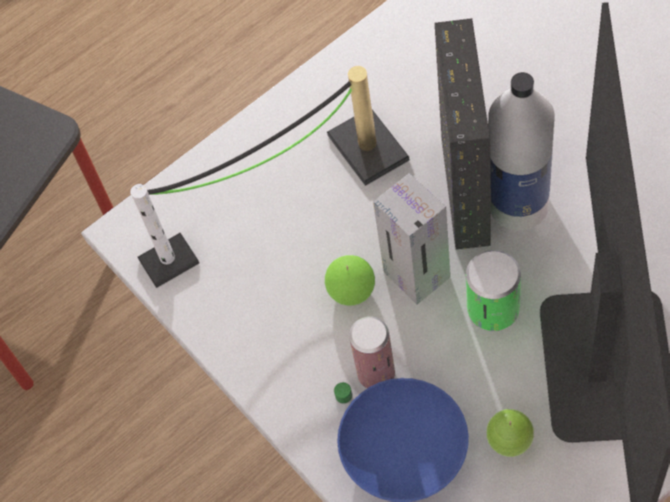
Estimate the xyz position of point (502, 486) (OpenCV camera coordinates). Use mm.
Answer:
(223, 313, 1858)

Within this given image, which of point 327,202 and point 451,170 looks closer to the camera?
point 451,170

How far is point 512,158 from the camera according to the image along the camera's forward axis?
6.145 ft

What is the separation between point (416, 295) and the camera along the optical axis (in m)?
1.975

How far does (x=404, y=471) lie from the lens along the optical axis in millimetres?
1878

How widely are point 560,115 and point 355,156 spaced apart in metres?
0.319

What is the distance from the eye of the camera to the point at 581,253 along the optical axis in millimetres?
2012

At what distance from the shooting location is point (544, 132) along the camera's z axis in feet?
6.029

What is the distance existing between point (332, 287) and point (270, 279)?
0.120m

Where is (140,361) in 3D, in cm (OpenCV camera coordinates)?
(-41.5, 23.5, 298.2)

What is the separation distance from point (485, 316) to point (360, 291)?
17.8 centimetres

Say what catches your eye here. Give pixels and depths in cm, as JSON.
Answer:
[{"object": "box", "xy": [464, 132], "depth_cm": 179.0}, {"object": "cylinder", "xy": [342, 392], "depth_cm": 192.3}]

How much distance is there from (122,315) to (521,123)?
1439mm

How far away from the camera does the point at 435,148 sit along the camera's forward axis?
83.56 inches

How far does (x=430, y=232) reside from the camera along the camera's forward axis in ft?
6.096

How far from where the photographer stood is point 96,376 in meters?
2.974

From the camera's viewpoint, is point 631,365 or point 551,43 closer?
point 631,365

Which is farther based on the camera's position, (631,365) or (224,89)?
(224,89)
